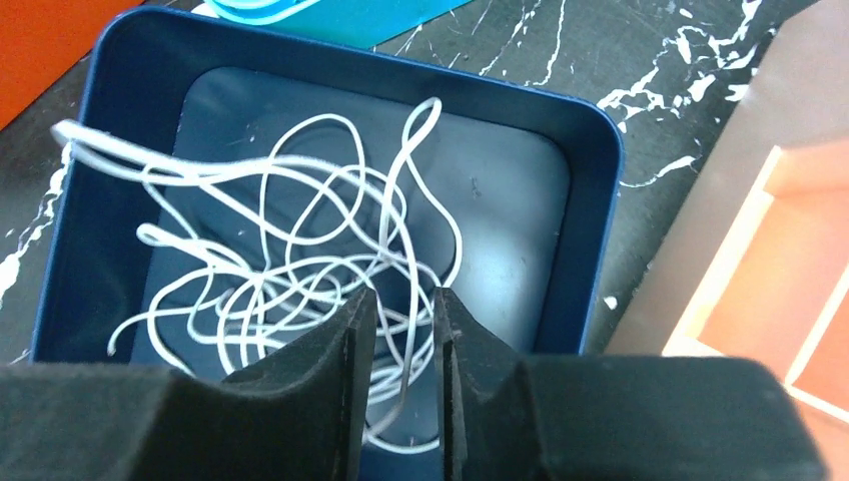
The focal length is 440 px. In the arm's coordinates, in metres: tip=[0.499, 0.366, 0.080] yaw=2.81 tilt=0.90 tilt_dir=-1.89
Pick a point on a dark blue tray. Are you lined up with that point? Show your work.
Dark blue tray: at (204, 84)
Where the gripper would land if lowered straight down: (407, 287)
Gap right in the image ~ -0.093 m
Gap up in the image ~ 0.094 m
Image right, in the arm's axes = (cos(yaw), sin(yaw)) = (cos(2.81), sin(2.81)) = (-0.946, 0.326)
Image up, in the arm's axes = (-sin(yaw), cos(yaw)) = (-0.326, -0.946)
Move = gap right * image right + gap up * image up = -0.093 * (-0.946, 0.326) + 0.094 * (-0.326, -0.946) = (0.057, -0.119) m
Goal = tip + move = (0.499, 0.366) + (0.057, -0.119) = (0.556, 0.247) m
Distance to move = sqrt(0.057**2 + (-0.119)**2) = 0.132 m
Lined up (within 0.02 m)? 0.132 >= 0.02, so no
